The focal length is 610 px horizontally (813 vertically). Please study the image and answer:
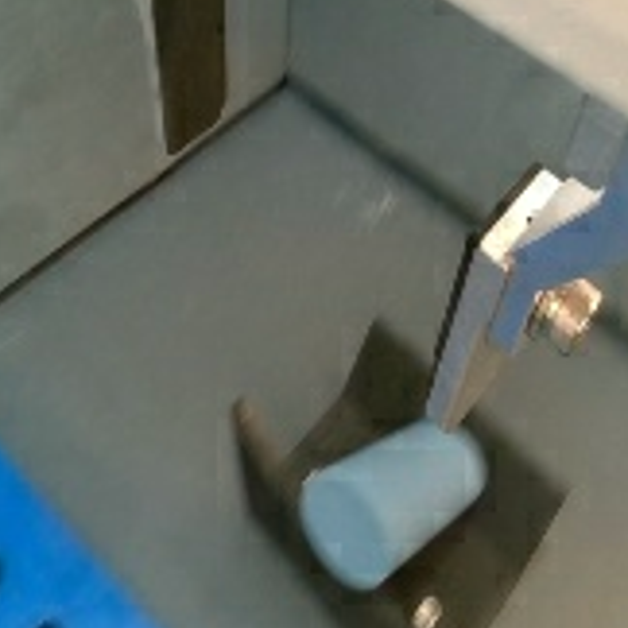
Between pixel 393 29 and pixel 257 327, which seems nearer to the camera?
pixel 257 327

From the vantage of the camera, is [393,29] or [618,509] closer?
[618,509]

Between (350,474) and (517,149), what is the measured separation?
0.821 feet

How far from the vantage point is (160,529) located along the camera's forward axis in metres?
0.320

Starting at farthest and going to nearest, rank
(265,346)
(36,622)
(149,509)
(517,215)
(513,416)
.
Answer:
(265,346) → (513,416) → (149,509) → (36,622) → (517,215)

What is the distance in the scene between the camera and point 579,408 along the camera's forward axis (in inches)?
14.21

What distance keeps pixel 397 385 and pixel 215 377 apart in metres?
0.112

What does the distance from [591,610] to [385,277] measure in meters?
0.192

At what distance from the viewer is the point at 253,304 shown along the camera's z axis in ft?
1.322

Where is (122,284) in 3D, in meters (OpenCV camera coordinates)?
(-0.133, -0.015, 0.412)

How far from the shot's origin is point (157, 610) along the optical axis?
0.298 m

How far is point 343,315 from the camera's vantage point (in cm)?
39.7

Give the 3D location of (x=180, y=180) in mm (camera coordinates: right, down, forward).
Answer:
(-104, -77, 467)

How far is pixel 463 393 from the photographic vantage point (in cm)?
12.0

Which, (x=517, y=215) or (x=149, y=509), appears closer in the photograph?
(x=517, y=215)

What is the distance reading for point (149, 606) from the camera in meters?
0.299

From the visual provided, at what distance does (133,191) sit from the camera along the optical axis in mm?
448

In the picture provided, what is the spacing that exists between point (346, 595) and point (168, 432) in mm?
140

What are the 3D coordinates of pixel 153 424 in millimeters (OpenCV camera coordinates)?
(-96, 49, 354)

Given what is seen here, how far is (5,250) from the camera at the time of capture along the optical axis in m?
0.402

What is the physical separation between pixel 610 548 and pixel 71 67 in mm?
408

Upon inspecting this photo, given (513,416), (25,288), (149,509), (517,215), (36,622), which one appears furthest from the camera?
(25,288)

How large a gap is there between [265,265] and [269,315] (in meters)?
0.035
